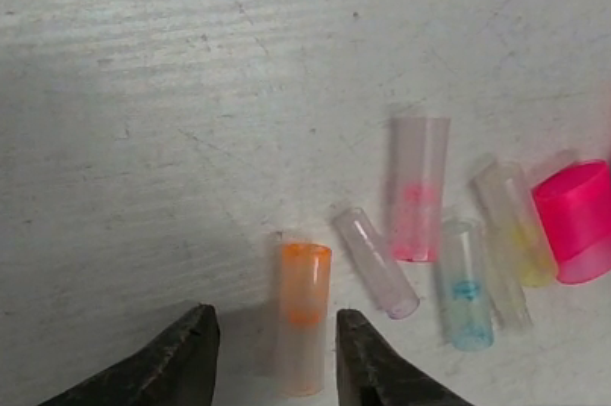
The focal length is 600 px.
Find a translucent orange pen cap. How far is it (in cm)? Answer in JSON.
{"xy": [303, 261], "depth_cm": 15.7}
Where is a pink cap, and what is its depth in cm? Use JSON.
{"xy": [576, 205], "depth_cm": 17.5}
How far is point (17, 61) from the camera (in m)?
0.124
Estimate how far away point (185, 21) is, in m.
0.135
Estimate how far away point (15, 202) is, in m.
0.129
